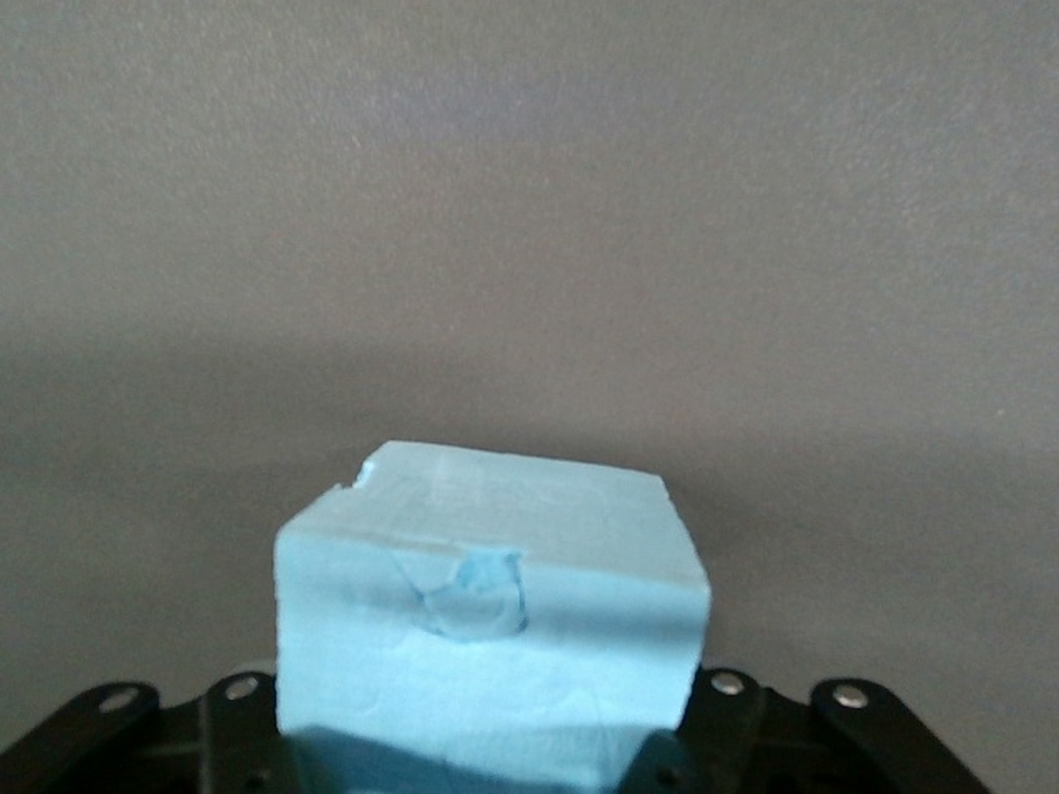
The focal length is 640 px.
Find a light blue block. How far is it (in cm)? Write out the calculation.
Location: (493, 612)
Endpoints: (278, 617), (705, 617)
Apparent size = 705 − 278 = 427 px
Real size ≈ 6.1 cm
Distance from the camera = focal length × real size ÷ apparent size = 640 × 6.1 ÷ 427 = 9.1 cm
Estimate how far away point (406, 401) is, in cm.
14.1
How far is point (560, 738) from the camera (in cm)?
9.4
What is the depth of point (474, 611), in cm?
9.1
